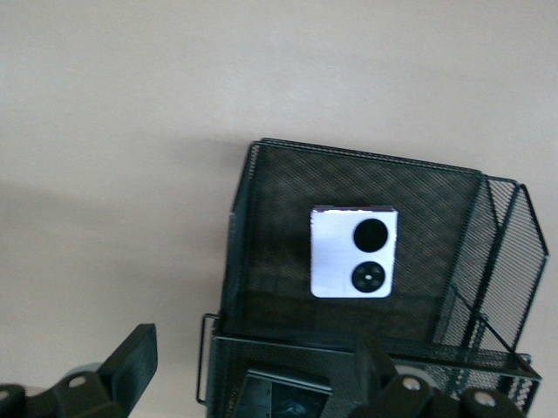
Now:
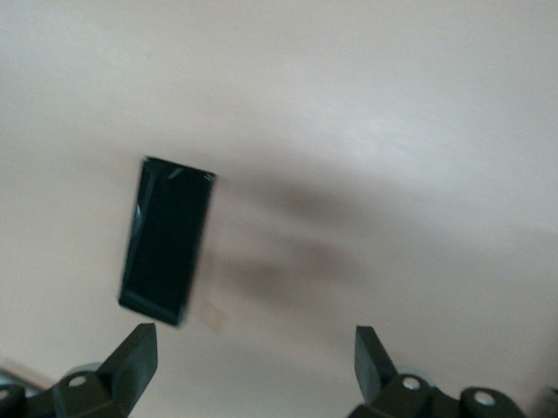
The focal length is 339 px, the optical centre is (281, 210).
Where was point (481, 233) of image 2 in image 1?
[147, 153]
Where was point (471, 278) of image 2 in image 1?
[154, 188]
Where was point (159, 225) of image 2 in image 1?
out of view
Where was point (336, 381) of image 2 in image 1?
[97, 296]
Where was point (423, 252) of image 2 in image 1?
[114, 179]
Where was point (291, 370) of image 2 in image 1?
[63, 298]
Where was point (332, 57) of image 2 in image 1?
out of view
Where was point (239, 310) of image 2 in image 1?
[4, 263]
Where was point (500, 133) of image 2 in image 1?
[129, 72]
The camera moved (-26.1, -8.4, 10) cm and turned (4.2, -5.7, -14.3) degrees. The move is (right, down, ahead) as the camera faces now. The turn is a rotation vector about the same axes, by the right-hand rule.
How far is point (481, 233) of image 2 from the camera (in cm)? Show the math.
Match in image 1: (147, 153)
Lens distortion: small
Corrected for the turn = (147, 153) rotated by (-4.2, 5.7, 14.3) degrees = (200, 154)
Disparity in x = 200 − 481 = -281 px
Pixels from centre = 200 − 281 = -81 px
Depth = (focal length × move right − pixels from centre × move ahead) ÷ disparity = (339 × (-26.1) − (-81) × 10) ÷ (-281) = (-8847.9 − (-810)) ÷ (-281) = -8037.9 ÷ (-281) = 28.6 cm
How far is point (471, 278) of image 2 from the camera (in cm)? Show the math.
Match in image 1: (154, 188)
Lens distortion: small
Corrected for the turn = (154, 188) rotated by (-4.2, 5.7, 14.3) degrees = (197, 187)
Disparity in x = 197 − 471 = -274 px
Pixels from centre = 197 − 281 = -84 px
Depth = (focal length × move right − pixels from centre × move ahead) ÷ disparity = (339 × (-26.1) − (-84) × 10) ÷ (-274) = (-8847.9 − (-840)) ÷ (-274) = -8007.9 ÷ (-274) = 29.2 cm
